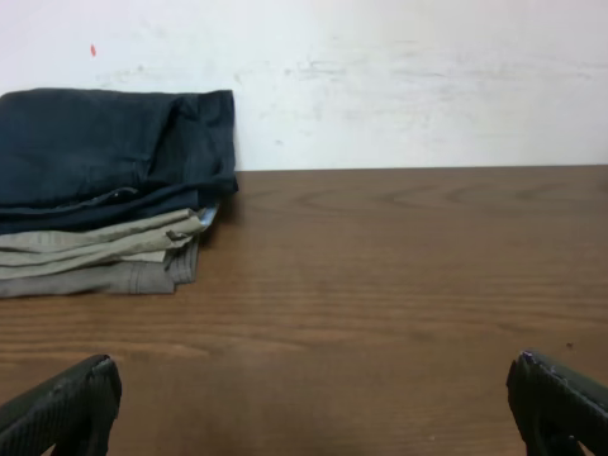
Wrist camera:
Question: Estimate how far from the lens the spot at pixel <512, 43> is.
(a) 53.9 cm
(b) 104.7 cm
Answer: a

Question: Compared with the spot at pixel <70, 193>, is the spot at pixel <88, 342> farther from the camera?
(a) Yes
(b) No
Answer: b

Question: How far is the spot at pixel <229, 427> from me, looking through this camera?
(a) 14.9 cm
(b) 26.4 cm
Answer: b

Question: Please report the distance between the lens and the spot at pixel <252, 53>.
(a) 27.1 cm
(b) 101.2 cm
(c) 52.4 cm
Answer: c

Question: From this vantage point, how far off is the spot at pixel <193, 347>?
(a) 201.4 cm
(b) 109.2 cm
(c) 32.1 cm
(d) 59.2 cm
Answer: c

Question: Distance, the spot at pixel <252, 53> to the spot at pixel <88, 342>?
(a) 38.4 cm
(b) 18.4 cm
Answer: a

